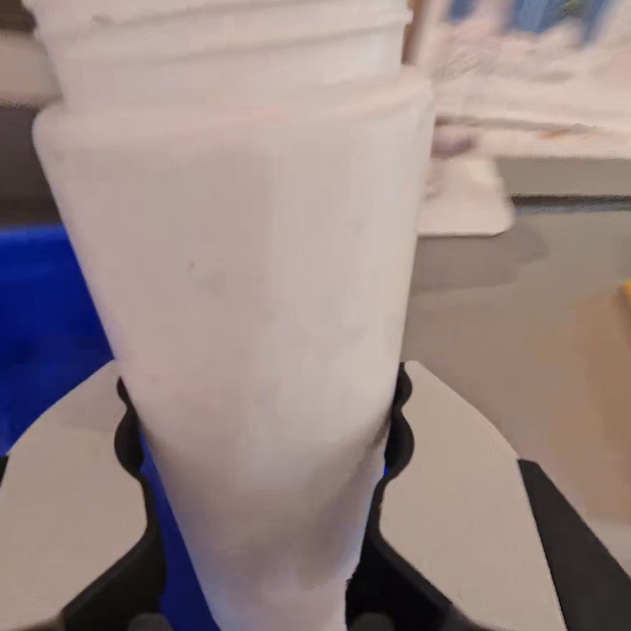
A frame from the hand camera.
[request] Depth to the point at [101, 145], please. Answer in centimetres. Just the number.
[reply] 5.9
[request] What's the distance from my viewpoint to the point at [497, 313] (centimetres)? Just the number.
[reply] 45.3
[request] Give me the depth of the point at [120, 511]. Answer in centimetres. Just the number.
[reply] 6.6
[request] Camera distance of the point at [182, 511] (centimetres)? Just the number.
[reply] 10.3
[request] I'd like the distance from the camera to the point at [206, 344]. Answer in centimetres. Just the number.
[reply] 7.2
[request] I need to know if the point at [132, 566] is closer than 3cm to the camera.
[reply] no
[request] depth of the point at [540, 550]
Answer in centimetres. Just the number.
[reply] 6.8
